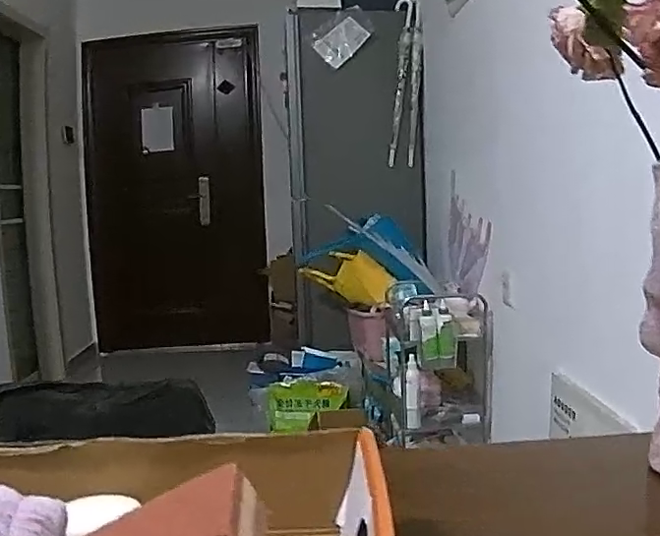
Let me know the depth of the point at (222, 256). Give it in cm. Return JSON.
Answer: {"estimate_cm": 485.9}
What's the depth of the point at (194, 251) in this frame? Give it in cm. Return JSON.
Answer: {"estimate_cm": 483.9}
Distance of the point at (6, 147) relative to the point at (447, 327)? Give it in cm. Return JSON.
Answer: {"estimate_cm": 281.4}
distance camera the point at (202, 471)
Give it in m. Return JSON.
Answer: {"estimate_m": 0.443}
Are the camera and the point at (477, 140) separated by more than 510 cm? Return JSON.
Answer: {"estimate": false}
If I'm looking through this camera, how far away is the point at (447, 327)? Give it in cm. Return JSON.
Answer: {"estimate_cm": 196.3}
